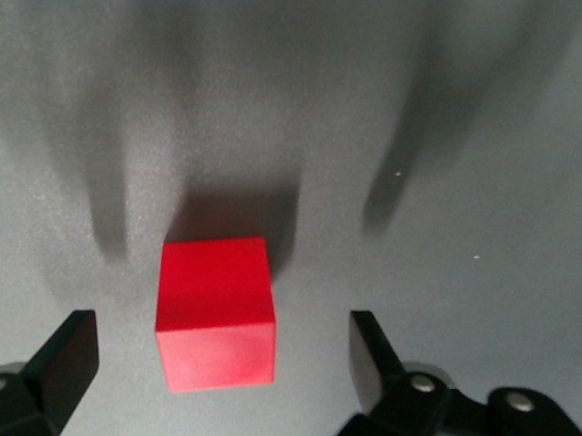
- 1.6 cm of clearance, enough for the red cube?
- no
